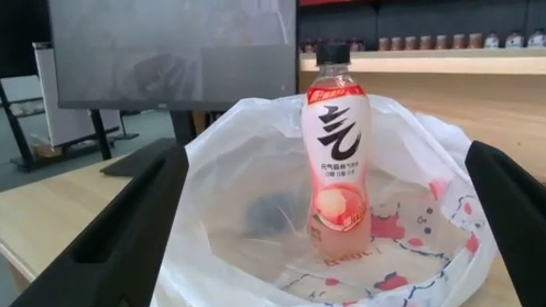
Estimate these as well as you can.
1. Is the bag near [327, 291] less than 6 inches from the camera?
no
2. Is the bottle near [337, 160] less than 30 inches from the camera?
yes
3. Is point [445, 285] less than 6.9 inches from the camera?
no
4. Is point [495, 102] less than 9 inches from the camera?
no
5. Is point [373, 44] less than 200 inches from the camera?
yes
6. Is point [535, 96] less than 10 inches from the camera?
no
